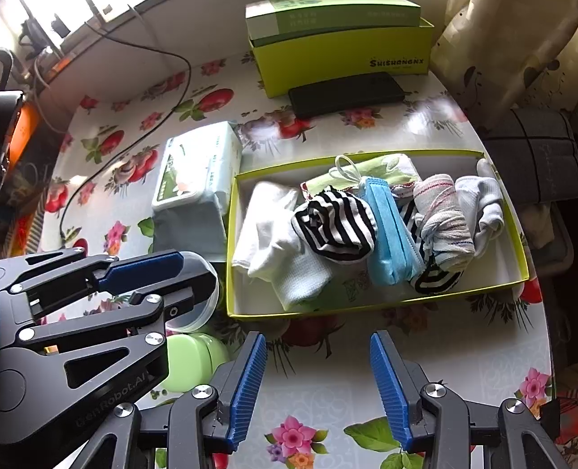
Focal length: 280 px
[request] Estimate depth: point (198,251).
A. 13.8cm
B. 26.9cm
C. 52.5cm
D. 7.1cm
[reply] B. 26.9cm
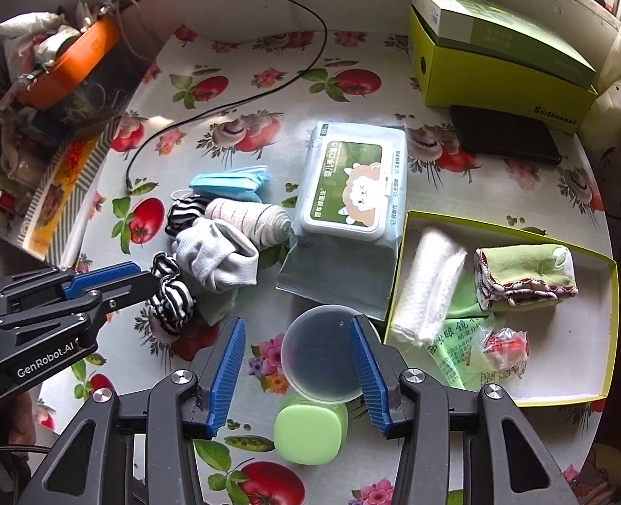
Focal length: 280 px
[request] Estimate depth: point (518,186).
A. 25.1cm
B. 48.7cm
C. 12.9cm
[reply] A. 25.1cm
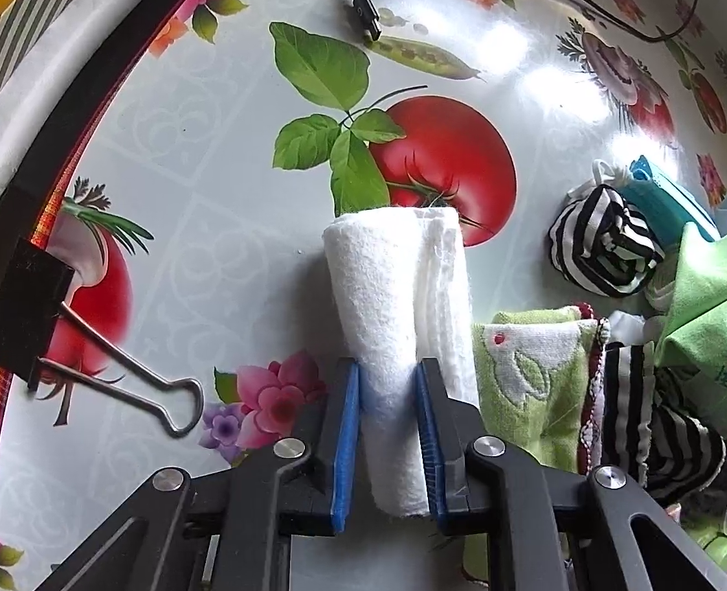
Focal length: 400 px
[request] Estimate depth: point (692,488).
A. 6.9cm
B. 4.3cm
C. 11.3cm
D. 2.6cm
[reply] C. 11.3cm
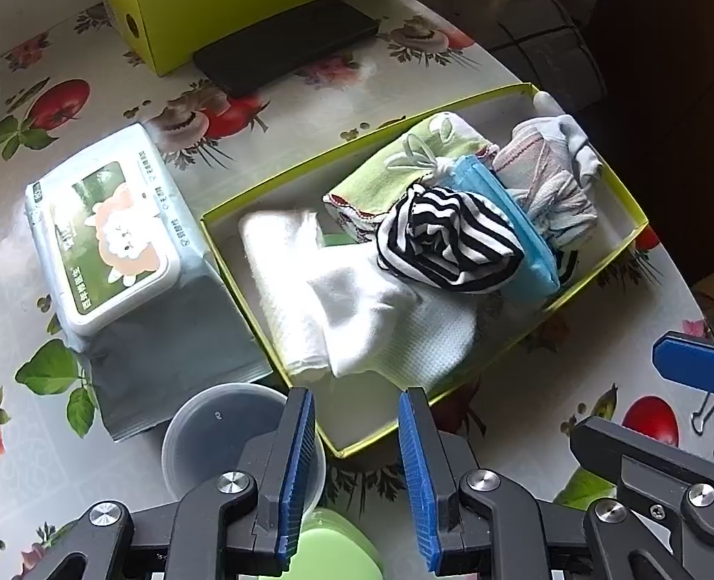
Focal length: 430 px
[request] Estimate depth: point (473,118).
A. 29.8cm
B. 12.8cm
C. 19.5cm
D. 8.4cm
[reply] A. 29.8cm
